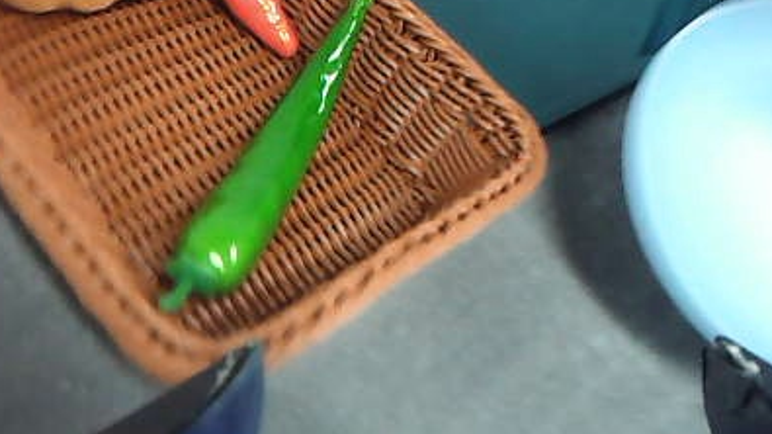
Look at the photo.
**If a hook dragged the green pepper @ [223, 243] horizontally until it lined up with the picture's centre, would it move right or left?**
right

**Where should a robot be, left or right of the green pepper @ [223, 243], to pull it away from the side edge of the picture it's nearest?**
right

